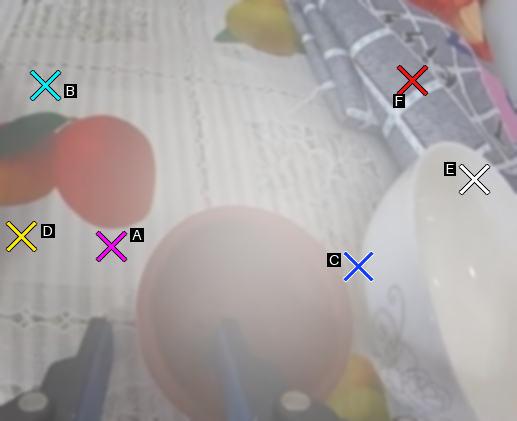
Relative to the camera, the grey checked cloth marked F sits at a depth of 18.5 cm.
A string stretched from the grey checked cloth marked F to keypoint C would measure 10.5 cm.
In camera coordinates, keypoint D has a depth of 11.7 cm.
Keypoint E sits 16.7 cm from the camera.
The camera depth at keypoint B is 14.9 cm.
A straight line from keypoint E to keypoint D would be 19.9 cm long.
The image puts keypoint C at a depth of 15.1 cm.
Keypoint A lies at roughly 13.1 cm from the camera.
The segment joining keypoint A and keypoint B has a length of 8.6 cm.
